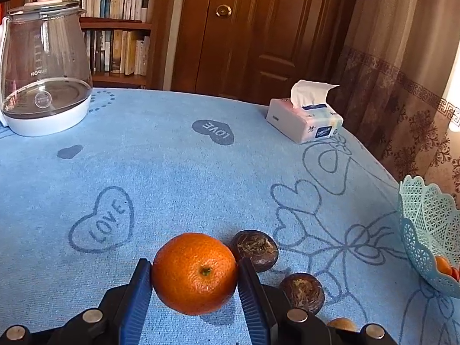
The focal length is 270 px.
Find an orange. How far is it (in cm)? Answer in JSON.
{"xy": [194, 273], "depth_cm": 10.8}
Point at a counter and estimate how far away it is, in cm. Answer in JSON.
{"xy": [24, 188], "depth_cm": 24.5}
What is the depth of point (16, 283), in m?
0.169
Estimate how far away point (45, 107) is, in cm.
30.4
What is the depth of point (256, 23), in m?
1.073
